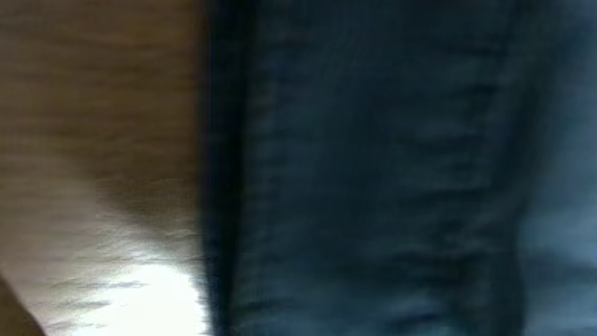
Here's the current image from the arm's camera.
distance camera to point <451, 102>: 0.100 m.
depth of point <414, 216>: 0.102 m.
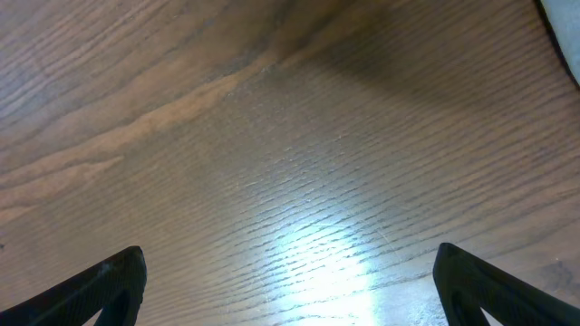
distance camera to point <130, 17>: 0.208 m.
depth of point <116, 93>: 0.219 m.
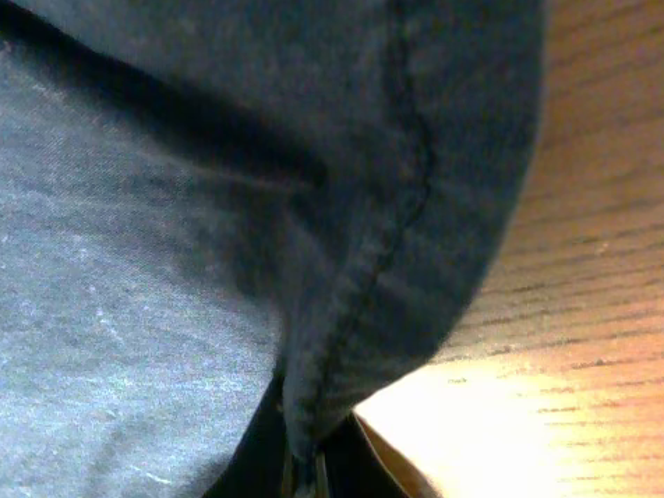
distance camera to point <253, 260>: 0.082 m.
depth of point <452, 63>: 0.061 m.
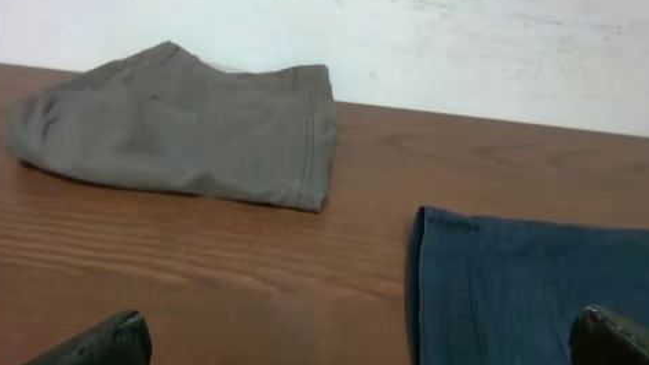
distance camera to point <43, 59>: 0.609 m.
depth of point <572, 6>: 0.511 m.
